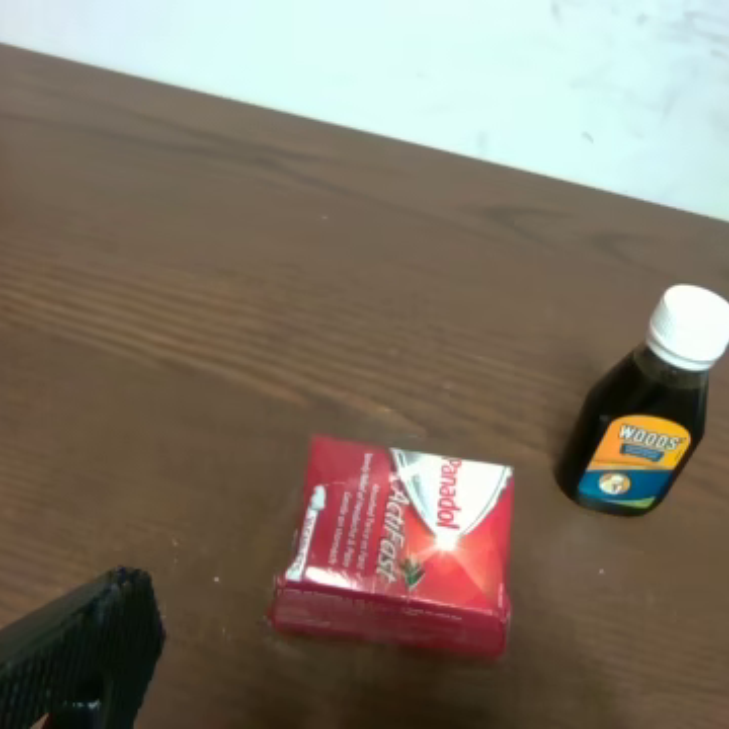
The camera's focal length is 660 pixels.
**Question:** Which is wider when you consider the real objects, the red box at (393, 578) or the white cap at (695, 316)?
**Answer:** red box

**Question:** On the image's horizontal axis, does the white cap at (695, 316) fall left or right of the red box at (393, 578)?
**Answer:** right

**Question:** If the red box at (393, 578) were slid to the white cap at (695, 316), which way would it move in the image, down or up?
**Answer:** up

